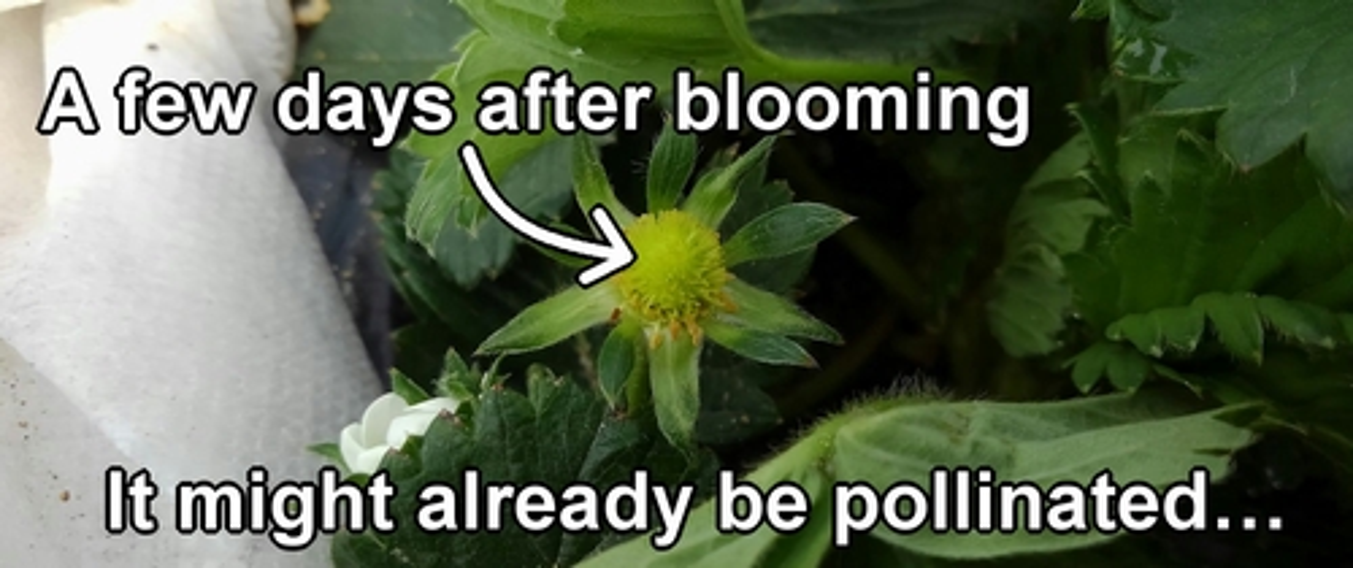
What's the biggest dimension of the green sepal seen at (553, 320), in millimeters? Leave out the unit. 14
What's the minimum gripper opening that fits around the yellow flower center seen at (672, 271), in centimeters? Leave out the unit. 1.0
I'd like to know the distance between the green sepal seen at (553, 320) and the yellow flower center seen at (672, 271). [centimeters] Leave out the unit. 1.3
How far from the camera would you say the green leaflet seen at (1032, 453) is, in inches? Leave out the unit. 7.2
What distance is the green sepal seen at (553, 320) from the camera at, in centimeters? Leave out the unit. 18.9
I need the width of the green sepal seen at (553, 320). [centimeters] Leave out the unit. 0.4
